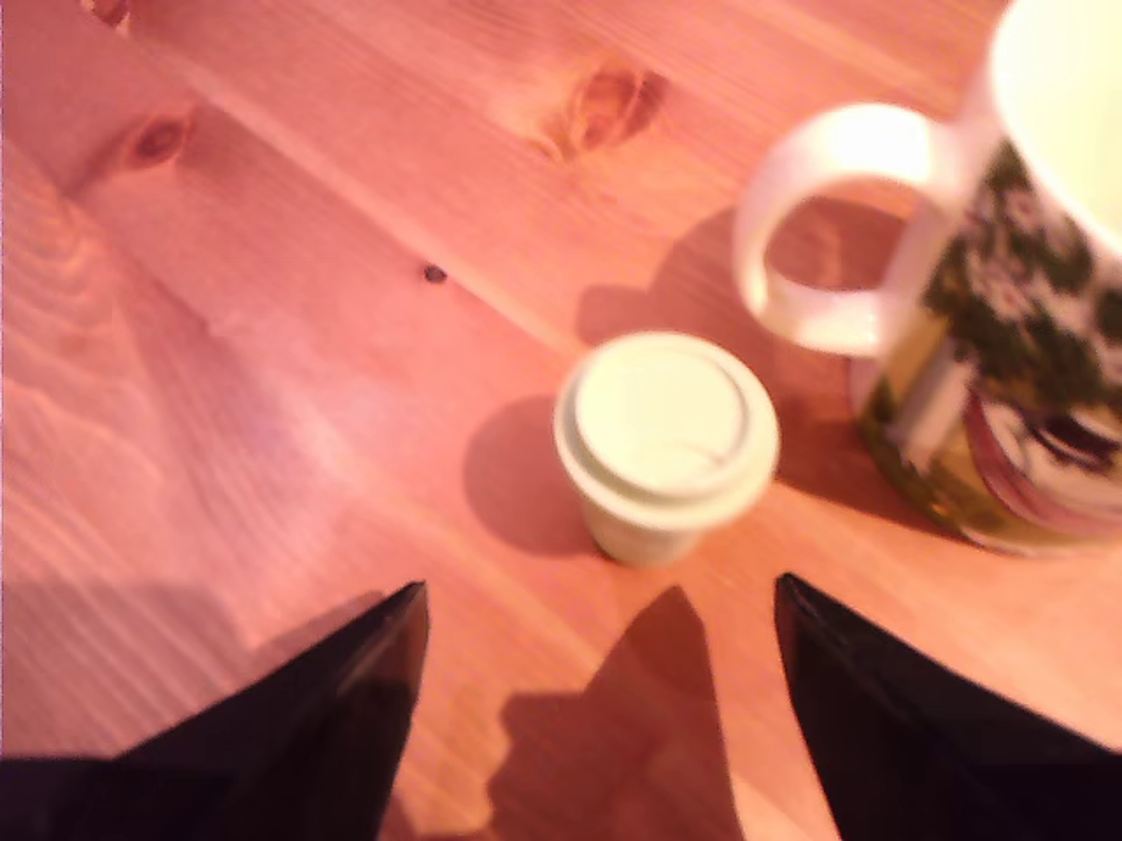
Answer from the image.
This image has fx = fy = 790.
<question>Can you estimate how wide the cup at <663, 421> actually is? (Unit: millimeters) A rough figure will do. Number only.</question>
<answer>35</answer>
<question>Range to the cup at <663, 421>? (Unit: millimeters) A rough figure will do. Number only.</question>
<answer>128</answer>
